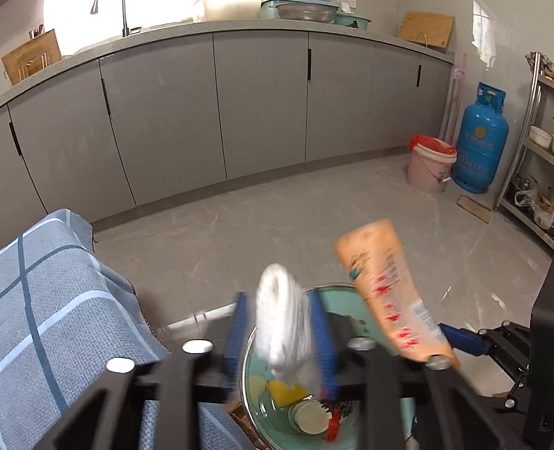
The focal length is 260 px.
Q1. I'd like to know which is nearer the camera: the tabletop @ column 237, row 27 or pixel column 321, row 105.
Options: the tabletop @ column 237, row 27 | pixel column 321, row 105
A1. the tabletop @ column 237, row 27

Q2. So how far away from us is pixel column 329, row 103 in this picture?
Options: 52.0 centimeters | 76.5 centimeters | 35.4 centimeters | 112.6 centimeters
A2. 112.6 centimeters

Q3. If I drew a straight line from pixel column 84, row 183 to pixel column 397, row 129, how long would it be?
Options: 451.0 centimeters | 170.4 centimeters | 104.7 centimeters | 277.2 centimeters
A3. 170.4 centimeters

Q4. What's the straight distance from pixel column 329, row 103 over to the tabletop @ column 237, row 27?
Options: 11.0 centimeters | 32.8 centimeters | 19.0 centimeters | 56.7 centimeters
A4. 56.7 centimeters

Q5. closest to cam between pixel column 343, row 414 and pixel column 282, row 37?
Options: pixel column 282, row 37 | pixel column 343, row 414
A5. pixel column 343, row 414

